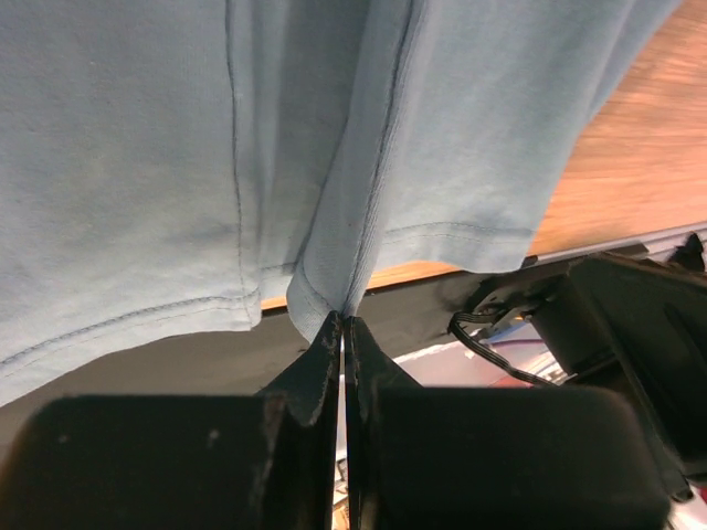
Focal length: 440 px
| the surface at (378, 157) camera distance (centimetres) | 12 |
| camera-to-surface at (414, 311) distance (centimetres) | 28 |
| depth to the surface at (248, 120) (centimetres) | 11 |
| point-to-point distance the surface at (378, 157)–the surface at (248, 120) (centimetres) | 4 |
| the surface at (250, 70) or the surface at (87, 322) nearer camera | surface at (250, 70) |
| closer: the surface at (441, 16) or the surface at (666, 412) | surface at (441, 16) |
